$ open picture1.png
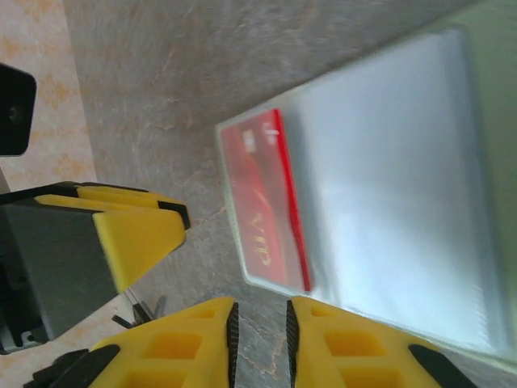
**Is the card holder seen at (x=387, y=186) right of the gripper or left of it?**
right

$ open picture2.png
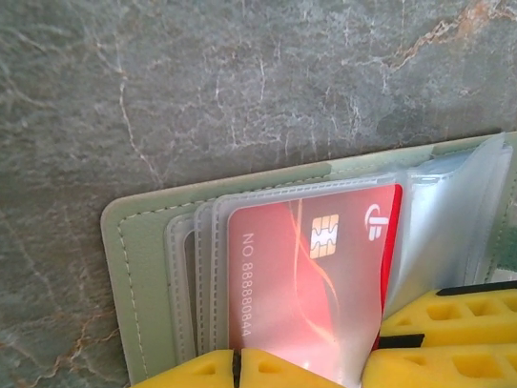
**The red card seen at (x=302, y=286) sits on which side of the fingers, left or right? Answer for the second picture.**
right

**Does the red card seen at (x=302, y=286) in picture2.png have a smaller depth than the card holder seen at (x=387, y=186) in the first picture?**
yes

